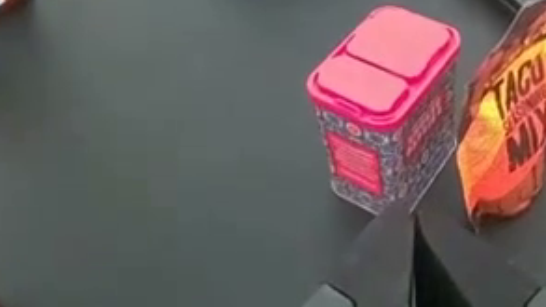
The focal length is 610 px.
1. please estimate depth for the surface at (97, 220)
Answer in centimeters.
34.6 cm
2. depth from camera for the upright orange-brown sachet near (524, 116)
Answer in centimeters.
25.0 cm
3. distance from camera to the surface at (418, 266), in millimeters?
87 mm
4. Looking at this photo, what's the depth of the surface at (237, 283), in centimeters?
30.3 cm
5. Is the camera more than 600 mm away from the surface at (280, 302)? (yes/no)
No
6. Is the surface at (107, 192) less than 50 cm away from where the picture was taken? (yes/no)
Yes
